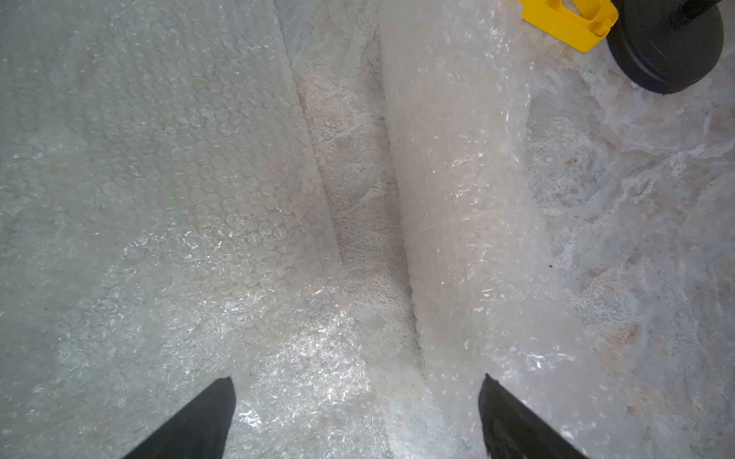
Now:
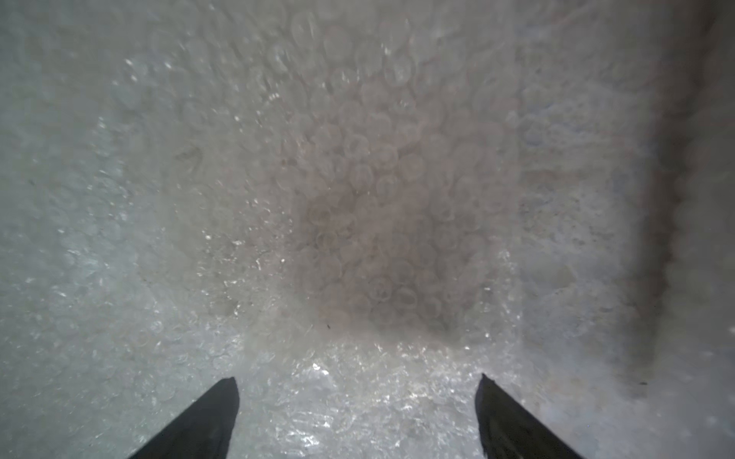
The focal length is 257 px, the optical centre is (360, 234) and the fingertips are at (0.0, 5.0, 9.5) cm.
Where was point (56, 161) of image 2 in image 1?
[70, 292]
